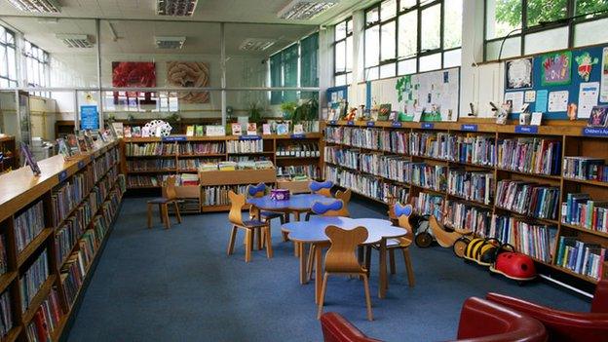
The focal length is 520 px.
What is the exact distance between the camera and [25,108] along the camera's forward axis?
11172 millimetres

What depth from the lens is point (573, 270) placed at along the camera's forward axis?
5.03 metres

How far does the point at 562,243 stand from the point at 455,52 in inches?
137

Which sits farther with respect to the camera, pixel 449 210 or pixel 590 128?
pixel 449 210

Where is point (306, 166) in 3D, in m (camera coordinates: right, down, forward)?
(0.06, -0.11, 11.96)

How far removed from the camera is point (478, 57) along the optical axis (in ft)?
22.7

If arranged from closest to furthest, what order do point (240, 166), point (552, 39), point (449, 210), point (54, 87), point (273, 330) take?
1. point (273, 330)
2. point (552, 39)
3. point (449, 210)
4. point (240, 166)
5. point (54, 87)

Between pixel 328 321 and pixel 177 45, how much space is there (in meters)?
11.9

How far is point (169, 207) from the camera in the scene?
31.0 ft

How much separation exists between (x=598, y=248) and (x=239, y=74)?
9.36 metres

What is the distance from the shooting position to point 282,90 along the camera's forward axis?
12.5 metres

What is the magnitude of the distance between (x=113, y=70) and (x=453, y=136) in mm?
8594

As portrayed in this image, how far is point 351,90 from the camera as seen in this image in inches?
428

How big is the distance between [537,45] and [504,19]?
74cm

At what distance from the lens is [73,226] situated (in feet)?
15.7

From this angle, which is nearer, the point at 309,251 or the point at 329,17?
the point at 309,251

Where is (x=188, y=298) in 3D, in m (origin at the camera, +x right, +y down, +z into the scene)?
(-1.15, 1.27, 5.14)

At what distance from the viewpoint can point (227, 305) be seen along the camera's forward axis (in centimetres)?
495

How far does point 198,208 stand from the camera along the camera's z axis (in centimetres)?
948

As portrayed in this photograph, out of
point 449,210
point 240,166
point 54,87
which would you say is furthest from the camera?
point 54,87

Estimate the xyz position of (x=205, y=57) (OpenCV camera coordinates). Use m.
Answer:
(-2.49, -2.85, 12.99)

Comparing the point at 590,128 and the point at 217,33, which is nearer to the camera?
the point at 590,128

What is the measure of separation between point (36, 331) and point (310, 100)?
9.72 meters
